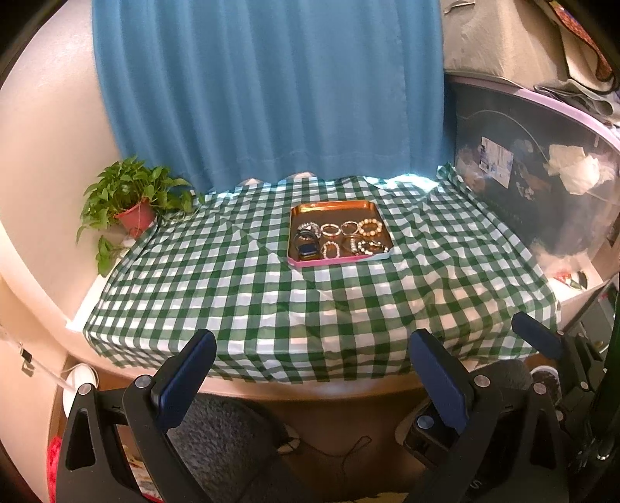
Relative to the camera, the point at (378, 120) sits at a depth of 65.9 cm.
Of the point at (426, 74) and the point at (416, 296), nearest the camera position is the point at (416, 296).
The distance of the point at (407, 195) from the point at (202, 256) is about 67.8 cm.
